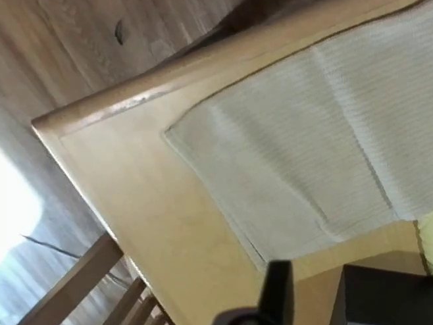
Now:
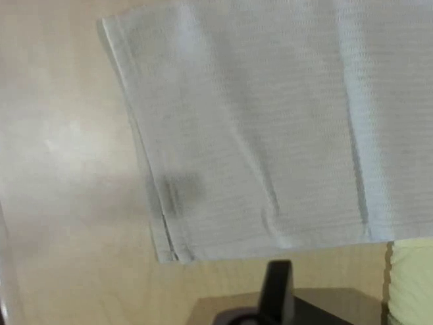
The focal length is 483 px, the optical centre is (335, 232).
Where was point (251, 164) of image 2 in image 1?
[297, 194]
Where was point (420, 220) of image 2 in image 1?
[431, 198]
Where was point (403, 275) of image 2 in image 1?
[429, 235]
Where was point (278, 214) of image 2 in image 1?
[327, 221]
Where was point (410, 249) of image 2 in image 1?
[429, 218]
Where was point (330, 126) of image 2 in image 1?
[345, 152]
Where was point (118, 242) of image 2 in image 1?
[227, 265]
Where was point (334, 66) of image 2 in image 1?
[334, 111]
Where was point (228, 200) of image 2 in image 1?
[290, 221]
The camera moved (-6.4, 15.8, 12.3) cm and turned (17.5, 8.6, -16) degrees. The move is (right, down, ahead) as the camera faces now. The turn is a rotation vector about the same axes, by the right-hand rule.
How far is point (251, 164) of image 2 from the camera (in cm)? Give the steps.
Match in image 1: (297, 194)
Lens distortion: small
Corrected for the turn = (297, 194) rotated by (-17.5, -8.6, 16) degrees = (213, 323)
Disparity in y = 323 - 164 = 159 px
Pixels from centre = 323 - 232 = 91 px
Depth = (focal length * move down - pixels from centre * move ahead) / disparity = (483 * 15.8 - 91 * 12.3) / 159 = (7631.4 - 1119.3) / 159 = 6512.1 / 159 = 41.0 cm
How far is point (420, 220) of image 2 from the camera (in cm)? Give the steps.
Match in image 1: (431, 198)
Lens distortion: small
Corrected for the turn = (431, 198) rotated by (-17.5, -8.6, 16) degrees = (344, 364)
Disparity in y = 364 - 220 = 144 px
Pixels from centre = 364 - 232 = 132 px
Depth = (focal length * move down - pixels from centre * move ahead) / disparity = (483 * 15.8 - 132 * 12.3) / 144 = (7631.4 - 1623.6) / 144 = 6007.8 / 144 = 41.7 cm
